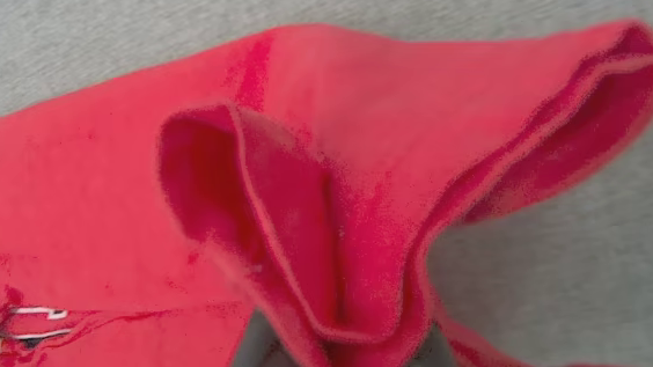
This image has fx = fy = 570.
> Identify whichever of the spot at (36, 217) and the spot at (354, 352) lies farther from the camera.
The spot at (36, 217) is the more distant one.
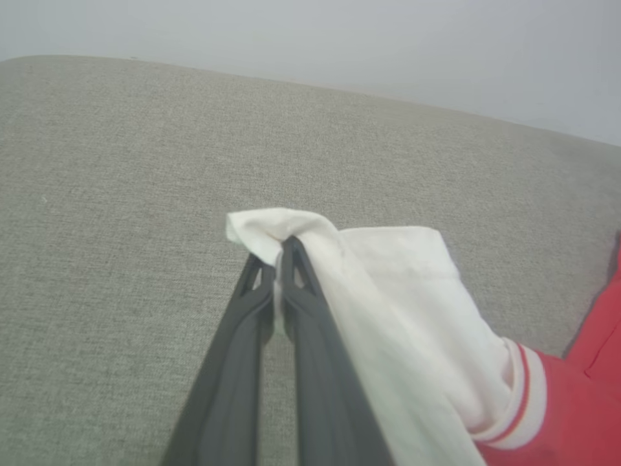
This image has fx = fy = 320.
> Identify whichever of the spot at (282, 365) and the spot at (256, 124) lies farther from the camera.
The spot at (256, 124) is the more distant one.
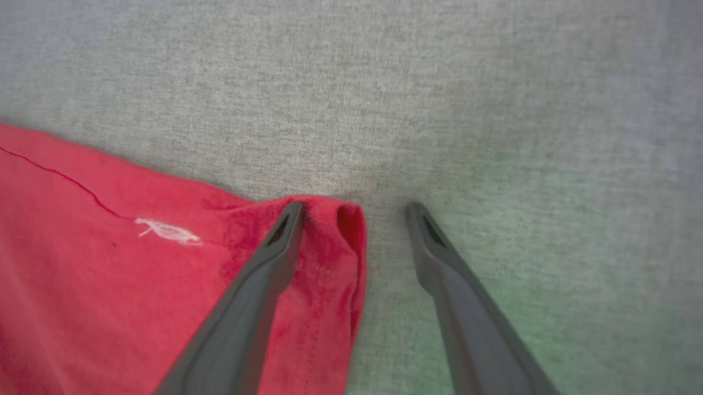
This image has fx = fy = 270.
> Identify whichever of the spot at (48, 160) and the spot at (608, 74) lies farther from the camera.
The spot at (48, 160) is the more distant one.
